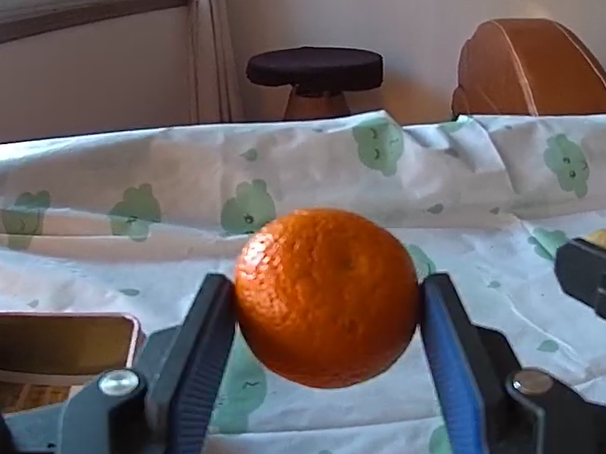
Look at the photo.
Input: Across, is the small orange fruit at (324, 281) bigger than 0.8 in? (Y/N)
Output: Y.
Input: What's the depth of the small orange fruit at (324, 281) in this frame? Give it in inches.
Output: 4.2 in.
